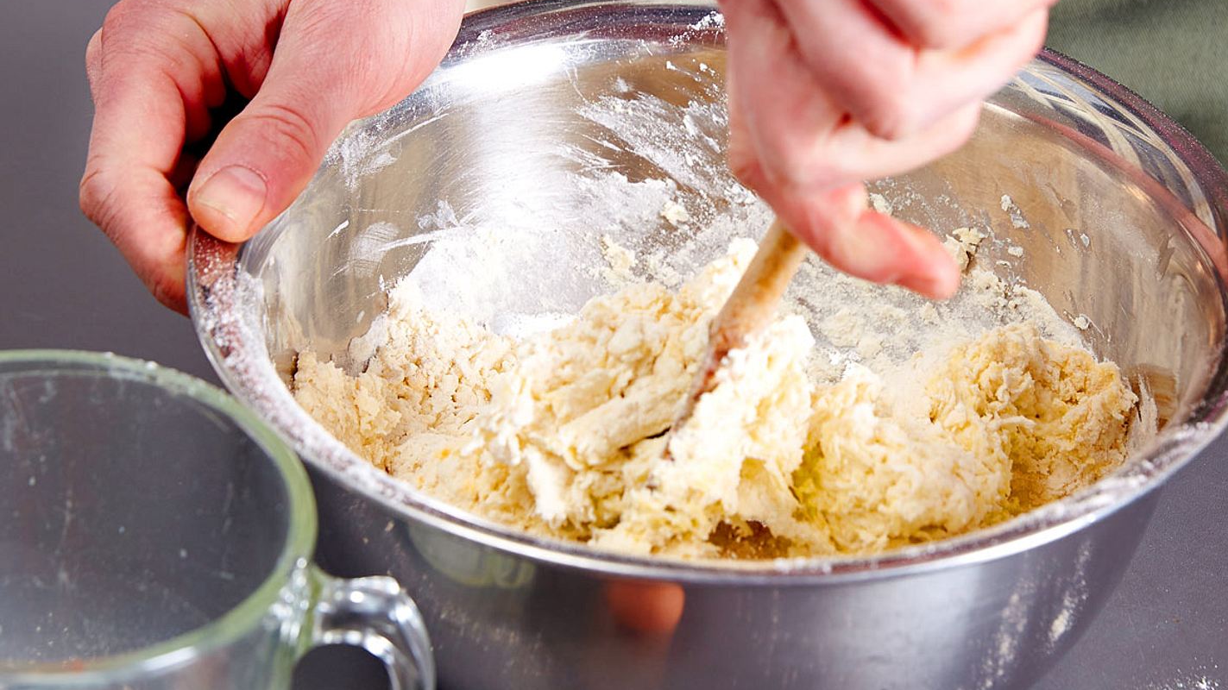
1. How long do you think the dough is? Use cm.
22.3
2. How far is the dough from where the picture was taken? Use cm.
54.4
